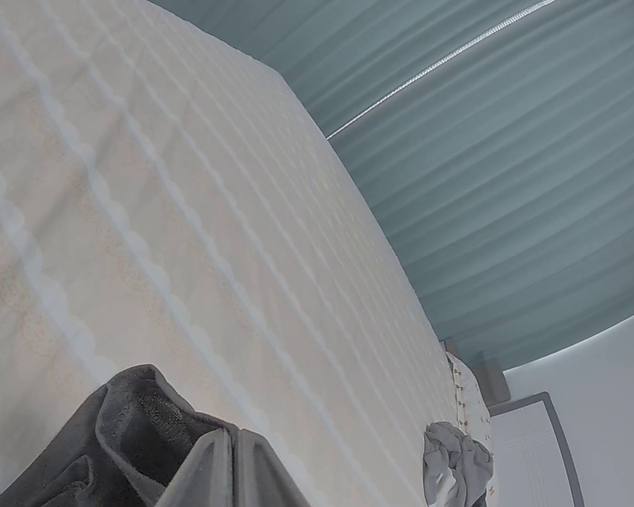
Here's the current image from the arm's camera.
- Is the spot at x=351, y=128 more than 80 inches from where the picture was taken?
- no
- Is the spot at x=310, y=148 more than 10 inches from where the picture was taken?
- yes
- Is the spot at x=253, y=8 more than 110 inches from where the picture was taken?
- no
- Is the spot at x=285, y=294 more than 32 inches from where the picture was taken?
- no
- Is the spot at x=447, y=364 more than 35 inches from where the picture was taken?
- yes
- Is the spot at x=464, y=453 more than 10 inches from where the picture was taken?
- yes
